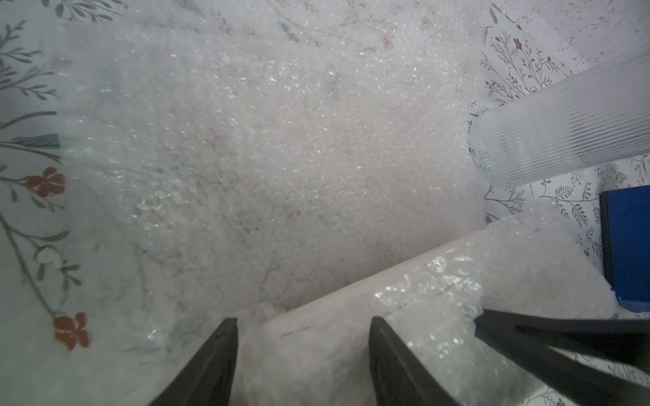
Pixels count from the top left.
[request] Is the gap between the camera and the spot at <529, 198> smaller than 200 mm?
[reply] No.
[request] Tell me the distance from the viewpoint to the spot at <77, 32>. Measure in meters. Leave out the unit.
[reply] 0.135
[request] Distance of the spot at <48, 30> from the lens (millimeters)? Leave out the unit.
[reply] 131
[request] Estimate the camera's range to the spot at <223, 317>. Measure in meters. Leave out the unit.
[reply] 0.136
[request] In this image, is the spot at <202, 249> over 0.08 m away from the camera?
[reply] Yes.
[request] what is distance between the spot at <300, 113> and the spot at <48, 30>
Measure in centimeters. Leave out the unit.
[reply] 15.3
